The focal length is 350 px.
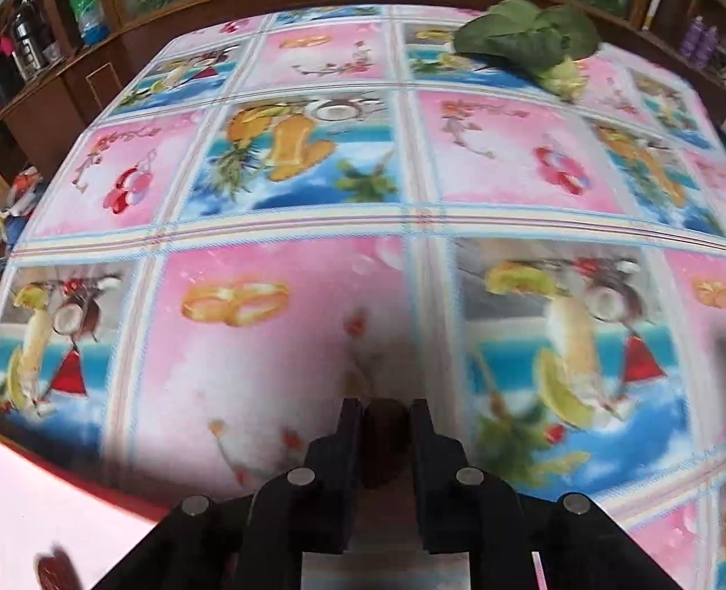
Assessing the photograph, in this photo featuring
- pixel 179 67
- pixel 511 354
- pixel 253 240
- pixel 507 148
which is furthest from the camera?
pixel 179 67

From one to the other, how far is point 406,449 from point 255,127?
219 mm

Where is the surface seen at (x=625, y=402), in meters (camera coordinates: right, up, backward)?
(0.119, -0.047, -0.121)

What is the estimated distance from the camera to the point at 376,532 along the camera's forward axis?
10.5cm

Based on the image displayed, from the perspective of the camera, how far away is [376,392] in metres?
0.131

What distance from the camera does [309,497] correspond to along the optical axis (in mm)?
72

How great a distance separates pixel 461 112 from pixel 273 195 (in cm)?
14.8

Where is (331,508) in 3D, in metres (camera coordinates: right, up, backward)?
(-0.008, -0.049, -0.070)

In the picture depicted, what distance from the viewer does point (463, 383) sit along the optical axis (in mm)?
131

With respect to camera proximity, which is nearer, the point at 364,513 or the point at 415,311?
the point at 364,513

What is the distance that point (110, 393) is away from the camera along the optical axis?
13.1cm

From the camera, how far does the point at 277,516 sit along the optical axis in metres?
0.063

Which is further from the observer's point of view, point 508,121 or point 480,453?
point 508,121

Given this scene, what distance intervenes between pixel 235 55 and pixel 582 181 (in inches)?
13.54

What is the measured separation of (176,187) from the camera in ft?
0.629

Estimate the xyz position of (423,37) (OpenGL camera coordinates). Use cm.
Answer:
(5.7, 26.8, -28.9)

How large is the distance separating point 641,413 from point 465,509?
0.386 feet

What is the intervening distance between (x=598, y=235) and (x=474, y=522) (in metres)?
0.174

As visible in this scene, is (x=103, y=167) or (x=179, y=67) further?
(x=179, y=67)

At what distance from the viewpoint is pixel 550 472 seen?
0.111 metres

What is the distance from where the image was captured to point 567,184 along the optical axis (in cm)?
18.6

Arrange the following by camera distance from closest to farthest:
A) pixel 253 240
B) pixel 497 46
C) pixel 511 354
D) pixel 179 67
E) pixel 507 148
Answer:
pixel 511 354, pixel 253 240, pixel 507 148, pixel 497 46, pixel 179 67

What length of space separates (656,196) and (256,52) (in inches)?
15.20
